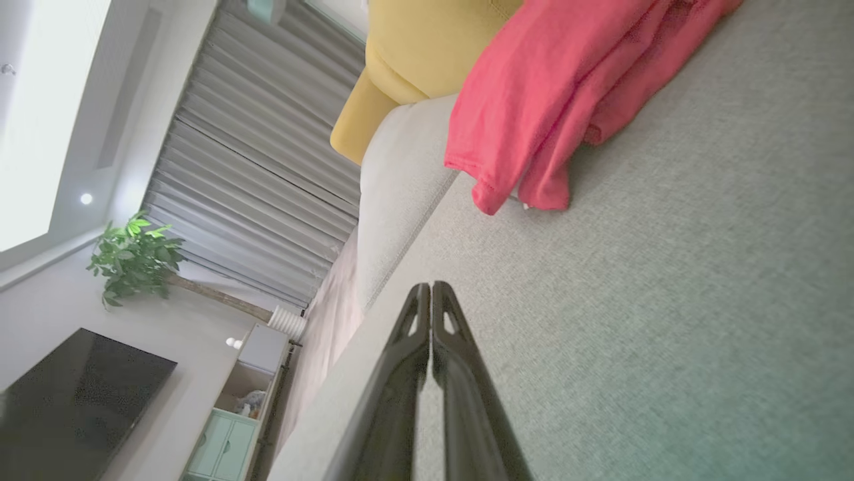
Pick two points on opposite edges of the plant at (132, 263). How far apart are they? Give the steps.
True size: about 72.9 cm
Endpoints: (103, 276), (182, 241)
Size in the image = sqrt((182 - 103)^2 + (276 - 241)^2) = 86 px
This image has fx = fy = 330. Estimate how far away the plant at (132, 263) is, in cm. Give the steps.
Depth = focal length * true size / size in the image = 330 * 72.9 / 86 = 279.7 cm
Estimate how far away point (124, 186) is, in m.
3.35
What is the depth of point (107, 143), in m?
2.96
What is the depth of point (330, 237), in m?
3.94
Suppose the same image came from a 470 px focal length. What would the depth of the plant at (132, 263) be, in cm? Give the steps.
Depth = focal length * true size / size in the image = 470 * 72.9 / 86 = 398.4 cm
